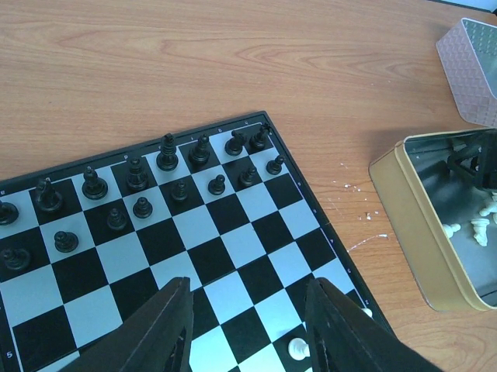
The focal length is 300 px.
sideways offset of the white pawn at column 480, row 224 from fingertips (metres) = 0.278 to the right
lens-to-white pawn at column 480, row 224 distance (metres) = 0.362
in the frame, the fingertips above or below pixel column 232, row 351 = above
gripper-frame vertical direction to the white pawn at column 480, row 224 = down
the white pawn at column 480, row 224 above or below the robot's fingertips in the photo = above
